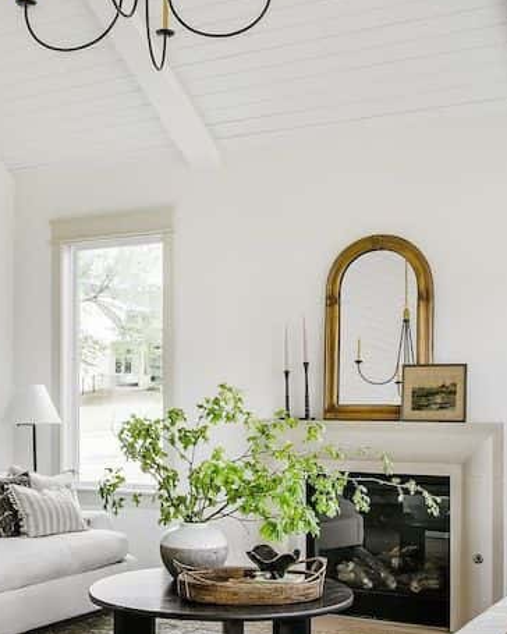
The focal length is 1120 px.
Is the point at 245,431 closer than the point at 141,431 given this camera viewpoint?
No

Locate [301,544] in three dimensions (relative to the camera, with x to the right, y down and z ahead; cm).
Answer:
(25, 121, 606)

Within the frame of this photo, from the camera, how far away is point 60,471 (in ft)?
23.4

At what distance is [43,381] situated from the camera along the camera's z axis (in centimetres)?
714

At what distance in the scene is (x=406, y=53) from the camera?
18.3 feet

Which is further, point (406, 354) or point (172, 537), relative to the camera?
point (406, 354)

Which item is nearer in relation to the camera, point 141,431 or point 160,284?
point 141,431

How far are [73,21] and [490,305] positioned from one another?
2692 millimetres

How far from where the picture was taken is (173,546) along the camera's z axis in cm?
430

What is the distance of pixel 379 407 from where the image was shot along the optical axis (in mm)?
5932

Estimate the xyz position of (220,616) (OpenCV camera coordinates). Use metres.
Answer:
(-0.11, 1.02, 3.85)

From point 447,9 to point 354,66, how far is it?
64 centimetres

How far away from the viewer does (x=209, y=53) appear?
19.5 ft

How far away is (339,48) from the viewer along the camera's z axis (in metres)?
5.68

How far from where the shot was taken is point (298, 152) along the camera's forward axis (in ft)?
20.7

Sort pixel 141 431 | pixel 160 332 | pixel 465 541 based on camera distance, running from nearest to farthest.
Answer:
1. pixel 141 431
2. pixel 465 541
3. pixel 160 332

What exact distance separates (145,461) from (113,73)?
2.79m

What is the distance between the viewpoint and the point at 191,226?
667 cm

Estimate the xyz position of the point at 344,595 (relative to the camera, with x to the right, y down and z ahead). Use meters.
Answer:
(0.33, 1.03, 4.20)

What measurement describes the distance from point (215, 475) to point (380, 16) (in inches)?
100

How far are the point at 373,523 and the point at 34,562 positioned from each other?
1.78 meters

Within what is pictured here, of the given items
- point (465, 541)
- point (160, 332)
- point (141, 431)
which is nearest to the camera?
point (141, 431)

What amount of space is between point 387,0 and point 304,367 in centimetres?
202
